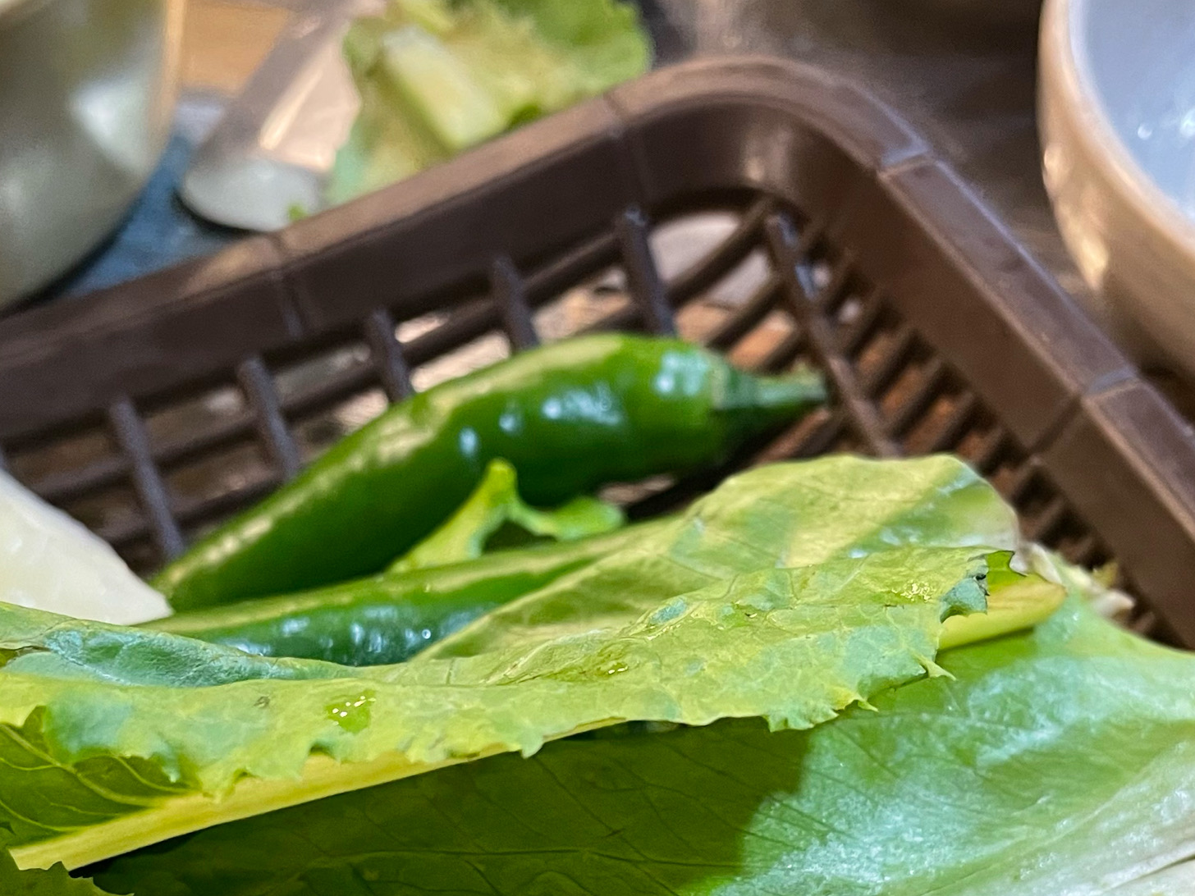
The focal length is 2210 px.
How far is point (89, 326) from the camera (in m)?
0.270
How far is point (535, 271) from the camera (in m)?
0.285
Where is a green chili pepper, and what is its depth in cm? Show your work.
Pixel: (482, 424)
Opposite edges: (153, 578), (811, 373)
Apparent span = √((811 − 153)² + (578 − 373)²) = 689 px
Physical span ≈ 8.5 cm
Depth = focal length × physical span ÷ apparent span = 2210 × 8.5 ÷ 689 = 27.3 cm
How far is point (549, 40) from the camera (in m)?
0.355
